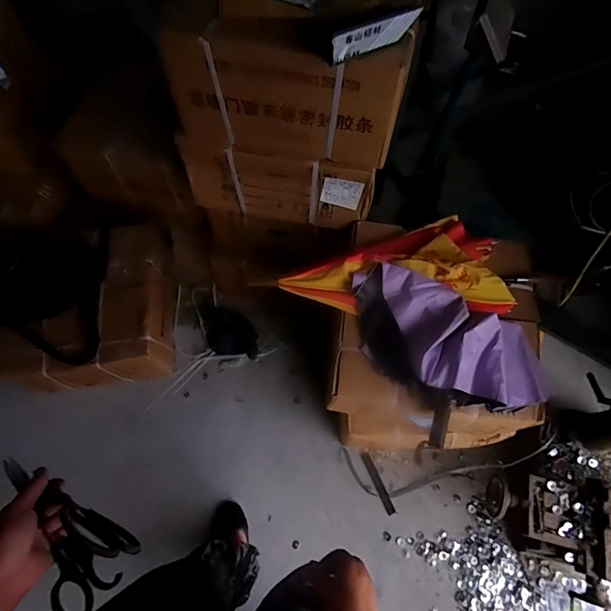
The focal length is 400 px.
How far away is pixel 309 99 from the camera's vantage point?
79.1 cm

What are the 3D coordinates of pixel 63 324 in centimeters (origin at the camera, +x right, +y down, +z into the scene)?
(-76.3, 5.9, 126.8)

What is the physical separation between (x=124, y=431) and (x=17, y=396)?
408 millimetres

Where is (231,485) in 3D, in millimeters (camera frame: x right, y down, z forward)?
(-242, 588, 1316)

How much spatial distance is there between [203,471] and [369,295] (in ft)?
2.75

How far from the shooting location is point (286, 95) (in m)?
0.80

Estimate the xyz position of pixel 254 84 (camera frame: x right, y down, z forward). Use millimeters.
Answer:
(-101, -440, 801)

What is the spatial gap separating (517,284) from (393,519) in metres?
0.82

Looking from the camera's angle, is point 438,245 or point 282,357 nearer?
point 438,245

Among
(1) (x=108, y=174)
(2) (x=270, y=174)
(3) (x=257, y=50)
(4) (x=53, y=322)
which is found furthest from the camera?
(1) (x=108, y=174)

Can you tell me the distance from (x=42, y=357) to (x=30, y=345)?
0.336 ft

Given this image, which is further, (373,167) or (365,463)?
(365,463)

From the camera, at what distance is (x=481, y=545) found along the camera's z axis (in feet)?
4.11

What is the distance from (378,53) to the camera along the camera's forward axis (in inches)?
28.25

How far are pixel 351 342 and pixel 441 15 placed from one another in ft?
4.59

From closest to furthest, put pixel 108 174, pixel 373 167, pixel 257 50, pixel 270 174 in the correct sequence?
pixel 257 50 < pixel 373 167 < pixel 270 174 < pixel 108 174

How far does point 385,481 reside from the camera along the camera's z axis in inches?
52.17

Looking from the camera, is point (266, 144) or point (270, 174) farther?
point (270, 174)

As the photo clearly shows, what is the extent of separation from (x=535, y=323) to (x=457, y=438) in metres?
0.42

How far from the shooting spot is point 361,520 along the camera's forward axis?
4.146 feet

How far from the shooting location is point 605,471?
1.25 meters

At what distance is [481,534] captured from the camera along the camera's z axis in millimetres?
1267

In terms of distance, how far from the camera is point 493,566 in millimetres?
1231
